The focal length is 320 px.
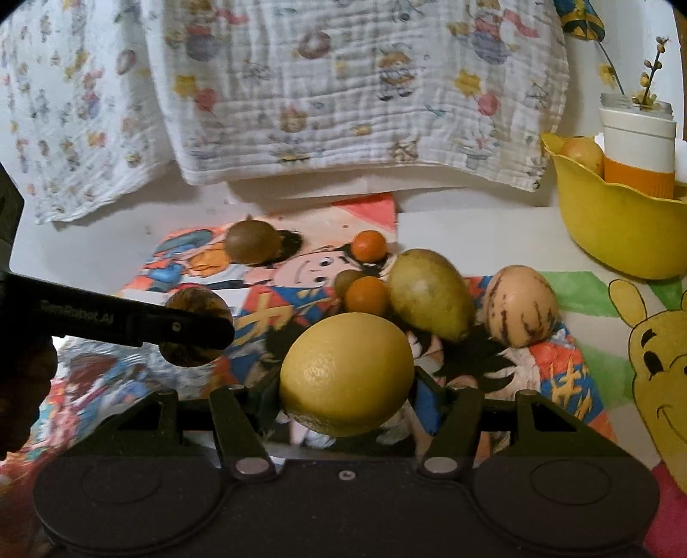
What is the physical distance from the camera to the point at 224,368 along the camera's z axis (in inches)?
9.14

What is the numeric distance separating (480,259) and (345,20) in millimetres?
286

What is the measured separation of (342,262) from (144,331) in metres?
0.230

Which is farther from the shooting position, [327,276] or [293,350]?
[327,276]

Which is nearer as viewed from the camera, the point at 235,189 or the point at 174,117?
the point at 174,117

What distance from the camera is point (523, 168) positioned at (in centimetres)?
30.6

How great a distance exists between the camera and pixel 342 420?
11.1cm

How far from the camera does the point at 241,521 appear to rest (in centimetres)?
4.0

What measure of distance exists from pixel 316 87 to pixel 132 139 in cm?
26.7

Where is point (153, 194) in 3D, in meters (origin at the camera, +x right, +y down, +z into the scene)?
(-0.311, -0.163, 0.426)

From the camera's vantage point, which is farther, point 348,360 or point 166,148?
point 166,148

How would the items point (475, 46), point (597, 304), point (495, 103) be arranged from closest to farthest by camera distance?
point (597, 304), point (475, 46), point (495, 103)

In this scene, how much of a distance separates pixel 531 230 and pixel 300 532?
14.33 inches

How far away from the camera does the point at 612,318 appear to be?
194 mm

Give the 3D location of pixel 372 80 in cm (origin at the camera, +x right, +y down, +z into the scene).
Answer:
(2.6, -22.5, 28.1)

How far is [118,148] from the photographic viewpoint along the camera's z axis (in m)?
0.352

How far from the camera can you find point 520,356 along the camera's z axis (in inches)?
7.50

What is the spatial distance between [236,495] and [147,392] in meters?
0.225

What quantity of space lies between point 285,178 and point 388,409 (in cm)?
32.5

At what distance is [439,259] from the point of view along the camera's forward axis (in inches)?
8.39

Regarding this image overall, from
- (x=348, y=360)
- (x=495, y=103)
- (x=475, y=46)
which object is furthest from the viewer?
(x=495, y=103)

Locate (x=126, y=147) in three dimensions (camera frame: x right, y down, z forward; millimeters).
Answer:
(-317, -213, 343)

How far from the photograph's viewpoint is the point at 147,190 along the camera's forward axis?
422mm
